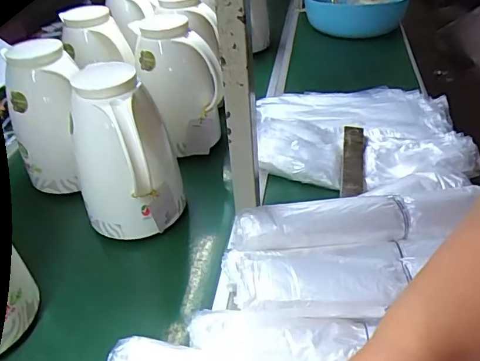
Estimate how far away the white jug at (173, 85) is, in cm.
87.0
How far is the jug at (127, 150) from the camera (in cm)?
67.0
